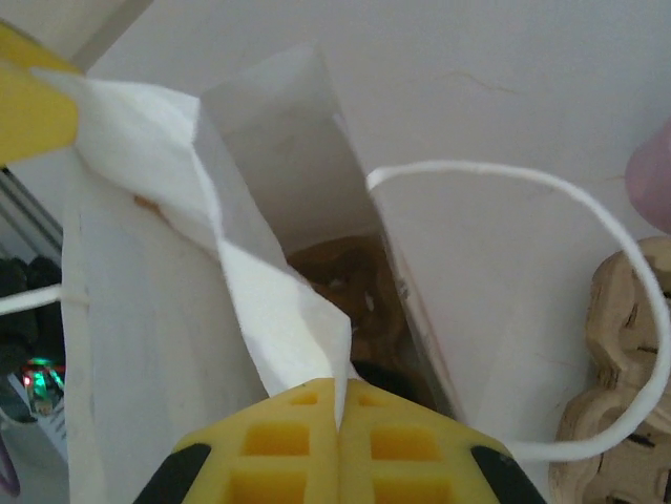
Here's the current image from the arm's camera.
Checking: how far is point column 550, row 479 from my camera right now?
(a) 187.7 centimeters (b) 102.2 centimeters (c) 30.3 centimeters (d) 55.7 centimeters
(c)
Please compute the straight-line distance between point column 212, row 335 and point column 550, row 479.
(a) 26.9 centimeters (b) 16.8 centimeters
(a)
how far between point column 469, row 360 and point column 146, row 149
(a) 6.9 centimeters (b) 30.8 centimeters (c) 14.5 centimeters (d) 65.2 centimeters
(b)
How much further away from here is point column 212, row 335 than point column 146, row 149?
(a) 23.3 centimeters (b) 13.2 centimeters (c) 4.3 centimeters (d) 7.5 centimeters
(d)
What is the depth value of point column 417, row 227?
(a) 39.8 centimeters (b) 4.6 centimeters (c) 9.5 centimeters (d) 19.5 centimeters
(a)
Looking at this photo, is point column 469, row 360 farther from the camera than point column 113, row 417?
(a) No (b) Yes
(b)
